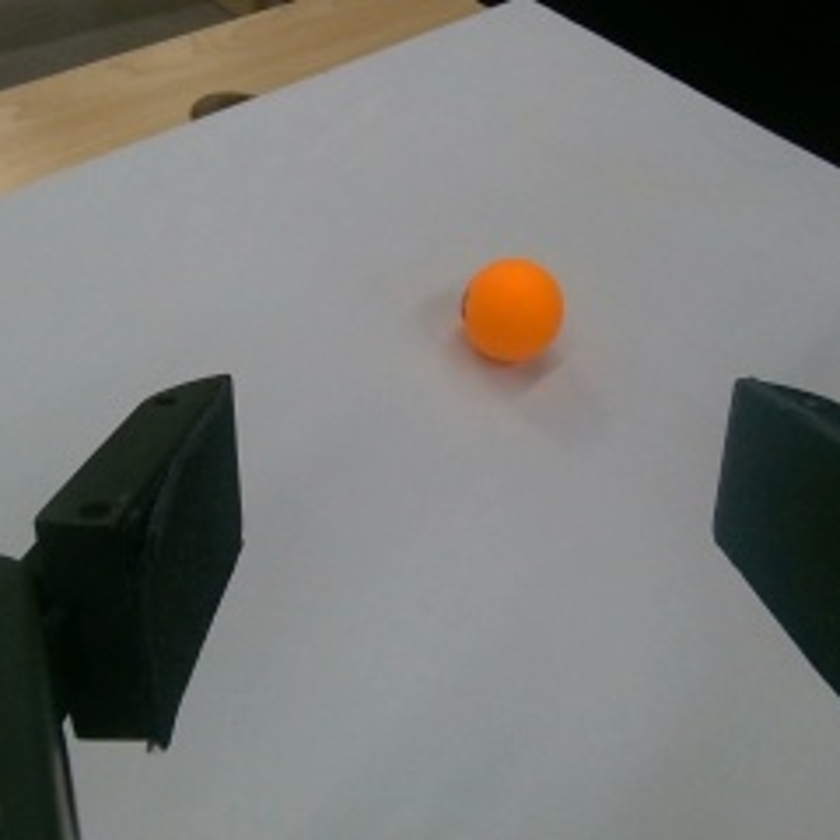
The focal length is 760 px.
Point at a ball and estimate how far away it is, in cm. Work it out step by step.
Position in the image: (512, 309)
Edges: (499, 365), (525, 260)
Size in pixels = √((525 - 499)² + (365 - 260)²) = 108 px
Actual size ≈ 4.2 cm
Depth = focal length × actual size / size in pixels = 760 × 4.2 / 108 = 29.6 cm
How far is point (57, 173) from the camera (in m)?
0.37
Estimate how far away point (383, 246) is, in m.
0.34
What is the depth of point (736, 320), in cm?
35.5
